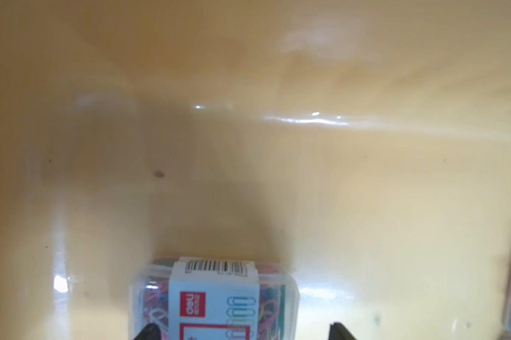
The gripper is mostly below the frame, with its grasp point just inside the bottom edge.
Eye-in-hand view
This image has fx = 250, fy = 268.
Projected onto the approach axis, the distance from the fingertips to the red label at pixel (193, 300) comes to 0.7 cm.
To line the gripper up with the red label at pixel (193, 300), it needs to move 2.0 cm left.
